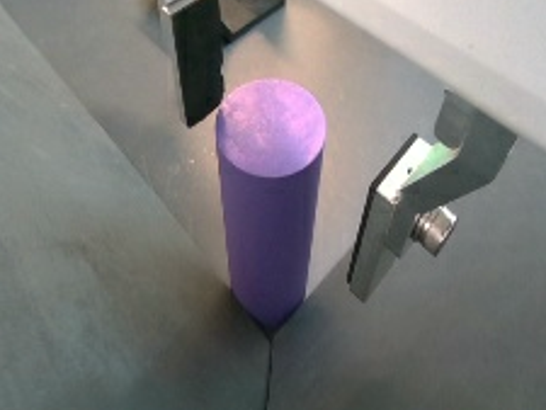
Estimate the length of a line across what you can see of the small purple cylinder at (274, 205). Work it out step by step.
Actual span ≈ 4.2 cm
Edges: (224, 205), (314, 205)
Span in the image = 314 - 224 = 90 px
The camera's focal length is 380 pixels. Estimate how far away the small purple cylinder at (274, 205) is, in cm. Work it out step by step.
Depth = focal length * actual span / span in the image = 380 * 4.2 / 90 = 17.7 cm
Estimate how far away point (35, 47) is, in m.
0.379
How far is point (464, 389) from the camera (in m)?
0.200
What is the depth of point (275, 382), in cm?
20.1
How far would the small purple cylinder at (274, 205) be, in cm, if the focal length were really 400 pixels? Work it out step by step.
Depth = focal length * actual span / span in the image = 400 * 4.2 / 90 = 18.7 cm
